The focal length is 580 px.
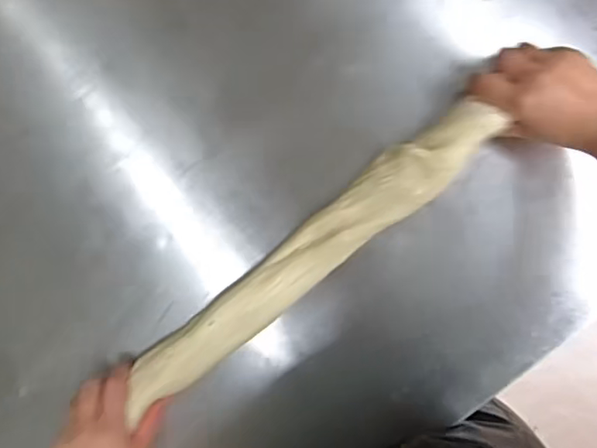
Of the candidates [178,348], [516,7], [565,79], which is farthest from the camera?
[516,7]

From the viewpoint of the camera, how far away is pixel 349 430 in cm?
55.4

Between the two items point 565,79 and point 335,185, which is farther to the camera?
point 335,185

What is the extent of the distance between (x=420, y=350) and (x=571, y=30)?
35.7cm

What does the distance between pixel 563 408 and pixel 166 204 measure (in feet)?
3.832

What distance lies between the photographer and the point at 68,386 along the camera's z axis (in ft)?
1.879

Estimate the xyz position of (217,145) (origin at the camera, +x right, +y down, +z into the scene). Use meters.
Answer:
(-0.079, -0.078, 0.581)

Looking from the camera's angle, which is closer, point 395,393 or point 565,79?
point 565,79

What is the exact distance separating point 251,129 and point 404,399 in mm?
303

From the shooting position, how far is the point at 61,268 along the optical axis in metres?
0.586

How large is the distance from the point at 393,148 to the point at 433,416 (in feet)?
0.846

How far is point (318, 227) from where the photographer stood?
0.527 meters

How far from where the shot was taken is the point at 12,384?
0.577 m

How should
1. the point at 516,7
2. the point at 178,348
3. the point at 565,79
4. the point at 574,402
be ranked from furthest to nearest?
the point at 574,402 > the point at 516,7 > the point at 178,348 > the point at 565,79

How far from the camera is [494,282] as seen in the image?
0.551m

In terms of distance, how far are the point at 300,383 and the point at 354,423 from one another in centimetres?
6.4

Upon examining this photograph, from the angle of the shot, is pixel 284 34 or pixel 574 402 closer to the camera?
pixel 284 34

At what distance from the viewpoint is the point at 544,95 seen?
0.484 m

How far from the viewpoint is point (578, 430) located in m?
1.325

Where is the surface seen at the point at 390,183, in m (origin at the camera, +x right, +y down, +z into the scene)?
(0.084, -0.036, 0.519)

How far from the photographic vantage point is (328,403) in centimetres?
55.6

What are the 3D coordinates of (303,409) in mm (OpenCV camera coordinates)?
(6, 178, 555)

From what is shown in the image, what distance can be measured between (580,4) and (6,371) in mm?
675
